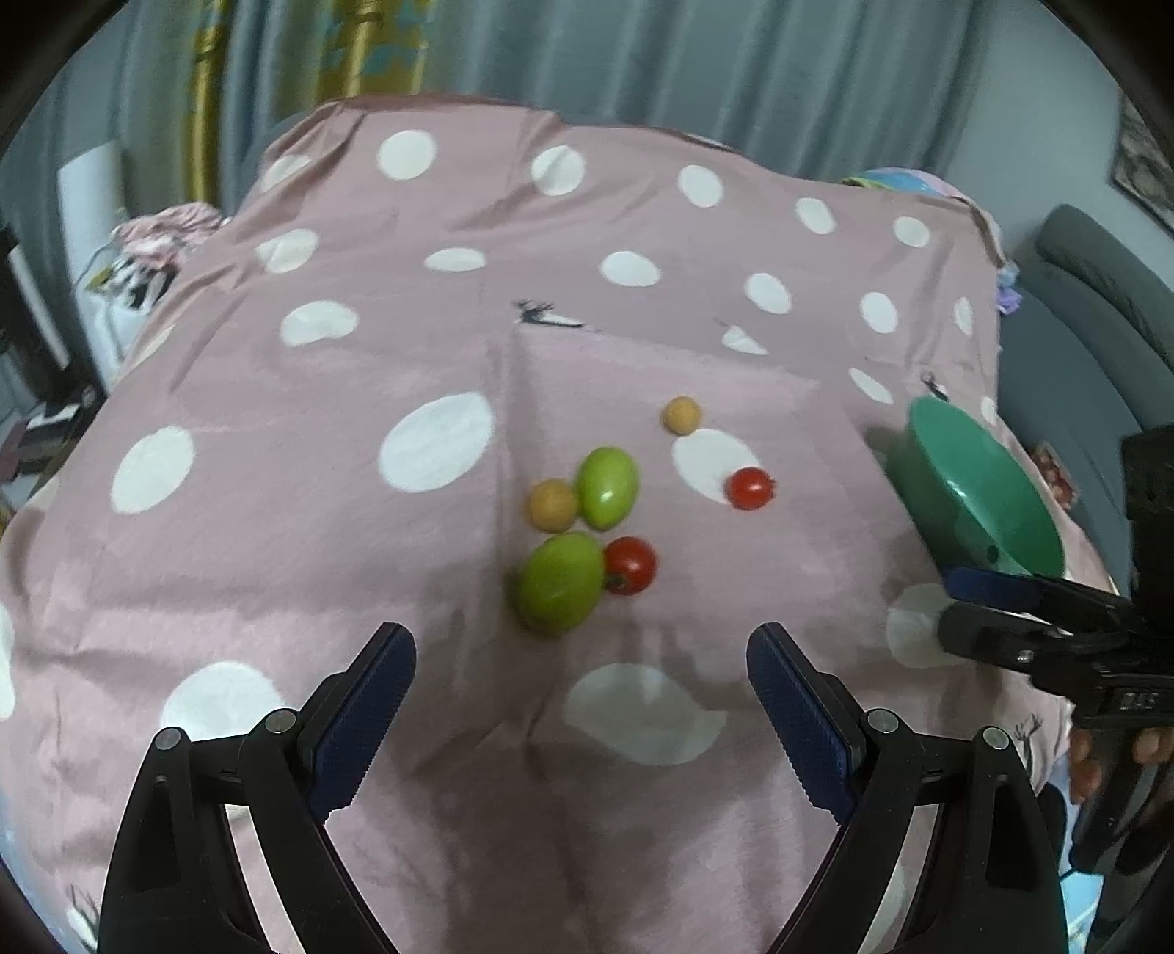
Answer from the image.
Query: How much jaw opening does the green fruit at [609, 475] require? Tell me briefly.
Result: 0.033 m wide.
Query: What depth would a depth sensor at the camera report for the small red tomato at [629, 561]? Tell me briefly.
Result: The camera is 0.208 m from the small red tomato at [629, 561].
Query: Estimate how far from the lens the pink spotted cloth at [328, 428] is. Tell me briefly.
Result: 0.240 m or so.
